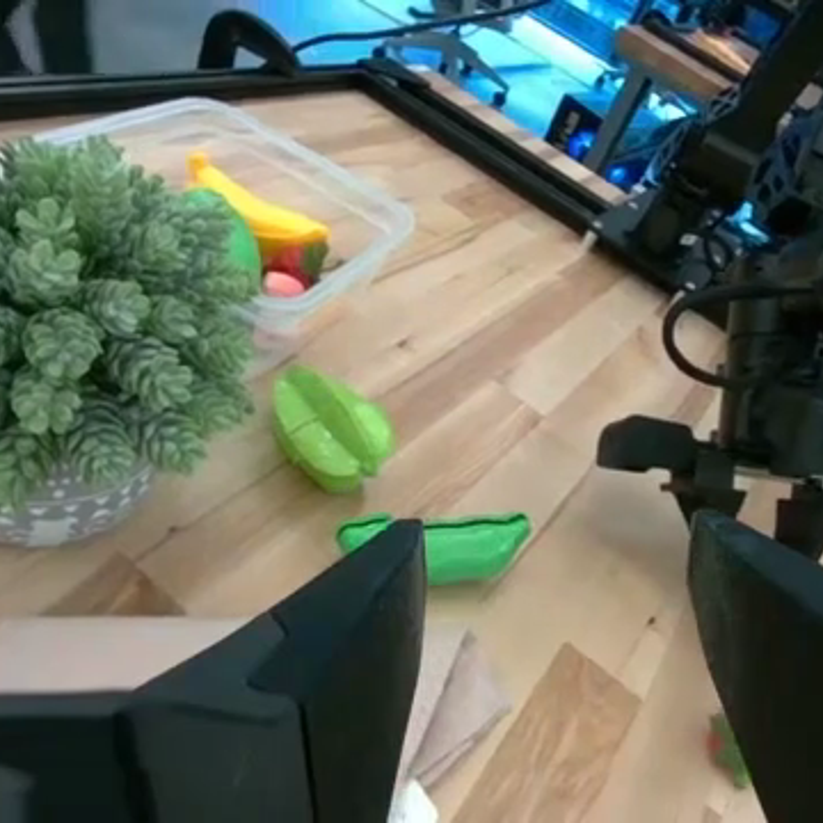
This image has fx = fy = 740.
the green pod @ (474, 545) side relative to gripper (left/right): Left
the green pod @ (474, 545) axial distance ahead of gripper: 21 cm
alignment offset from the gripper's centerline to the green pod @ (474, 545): 2 cm left / 12 cm down
